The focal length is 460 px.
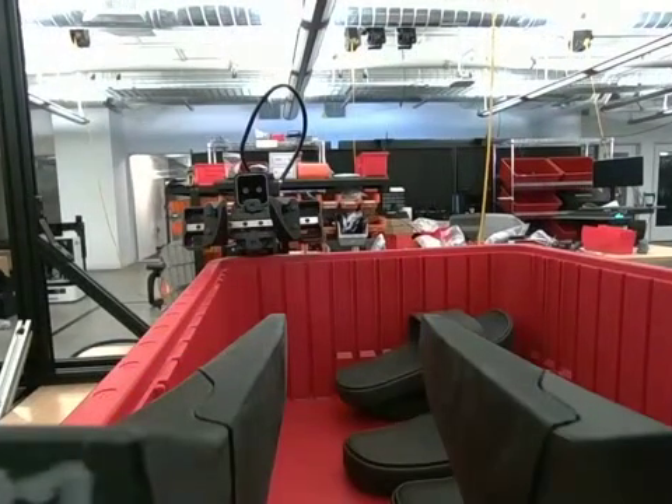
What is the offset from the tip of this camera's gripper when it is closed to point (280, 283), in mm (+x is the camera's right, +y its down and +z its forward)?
(-78, 22, 486)

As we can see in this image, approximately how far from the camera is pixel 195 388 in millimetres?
67

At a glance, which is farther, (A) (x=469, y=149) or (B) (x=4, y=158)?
(A) (x=469, y=149)

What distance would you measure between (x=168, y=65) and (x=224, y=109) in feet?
3.487

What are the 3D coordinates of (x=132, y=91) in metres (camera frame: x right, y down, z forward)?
(-2.513, -1.972, 5.433)

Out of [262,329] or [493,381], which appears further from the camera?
[262,329]

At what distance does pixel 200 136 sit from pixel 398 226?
390.8 cm

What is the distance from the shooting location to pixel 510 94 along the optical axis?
5.681 meters

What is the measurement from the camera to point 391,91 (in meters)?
5.503

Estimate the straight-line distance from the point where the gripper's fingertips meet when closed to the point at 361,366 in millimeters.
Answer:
452

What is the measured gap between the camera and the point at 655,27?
458.3cm

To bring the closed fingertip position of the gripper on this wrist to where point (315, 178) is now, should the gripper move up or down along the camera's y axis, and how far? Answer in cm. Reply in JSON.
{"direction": "up", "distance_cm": 40.4}

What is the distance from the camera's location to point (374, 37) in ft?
14.541

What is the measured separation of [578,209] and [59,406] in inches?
194.16

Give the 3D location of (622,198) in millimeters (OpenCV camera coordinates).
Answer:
(2867, -540, 4715)

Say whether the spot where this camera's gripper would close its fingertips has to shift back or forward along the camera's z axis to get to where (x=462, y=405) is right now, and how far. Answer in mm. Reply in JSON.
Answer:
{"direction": "back", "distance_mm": 26}

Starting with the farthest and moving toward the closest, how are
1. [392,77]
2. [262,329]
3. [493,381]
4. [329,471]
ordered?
[392,77]
[329,471]
[262,329]
[493,381]

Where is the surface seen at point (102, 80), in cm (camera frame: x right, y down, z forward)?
(-279.4, -205.2, 525.4)

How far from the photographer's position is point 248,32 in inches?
179.85

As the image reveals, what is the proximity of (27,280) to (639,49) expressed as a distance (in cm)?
585.5

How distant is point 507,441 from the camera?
70 millimetres

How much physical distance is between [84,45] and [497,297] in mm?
5286

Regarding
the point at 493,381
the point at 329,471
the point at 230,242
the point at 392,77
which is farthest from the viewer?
the point at 392,77

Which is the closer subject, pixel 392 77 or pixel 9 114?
pixel 9 114

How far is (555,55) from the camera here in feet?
16.484

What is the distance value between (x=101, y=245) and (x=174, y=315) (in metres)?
6.165

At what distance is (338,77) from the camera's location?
5.253m
